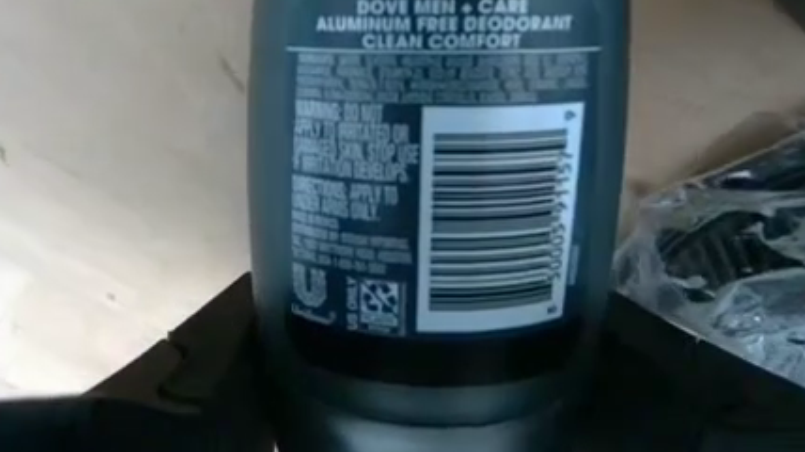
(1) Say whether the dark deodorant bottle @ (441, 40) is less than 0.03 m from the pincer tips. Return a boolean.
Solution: False
